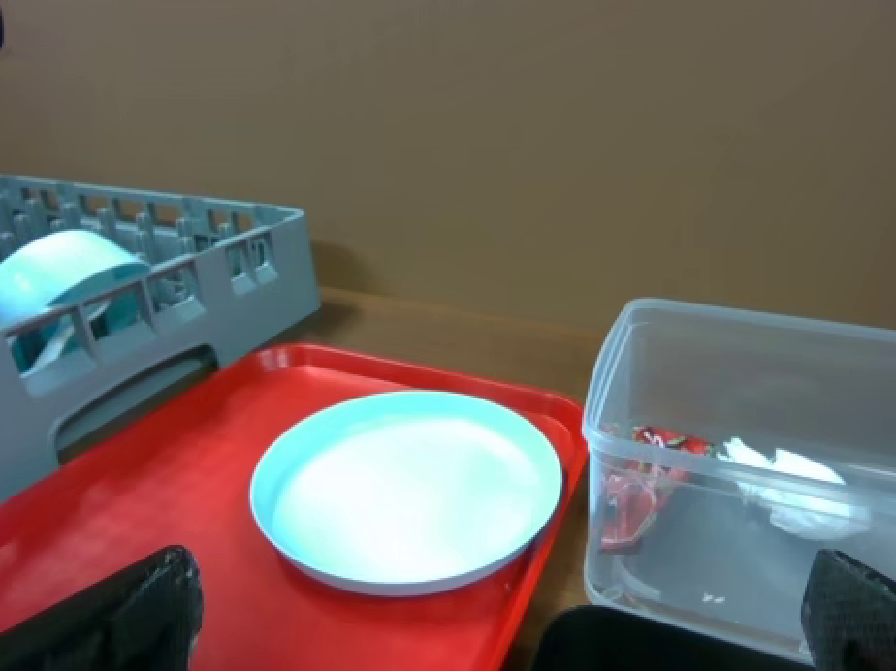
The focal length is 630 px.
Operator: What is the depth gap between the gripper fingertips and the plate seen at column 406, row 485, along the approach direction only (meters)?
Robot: Ignoring sideways offset, the plate seen at column 406, row 485 is ahead of the fingertips along the approach axis by 0.252 meters.
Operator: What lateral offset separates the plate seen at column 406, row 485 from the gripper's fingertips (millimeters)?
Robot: Taken left-right from the claw, the plate seen at column 406, row 485 is located 62 millimeters left.
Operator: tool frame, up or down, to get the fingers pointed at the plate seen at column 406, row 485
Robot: In the tool frame, pointing straight at the plate seen at column 406, row 485 requires the gripper to move down.
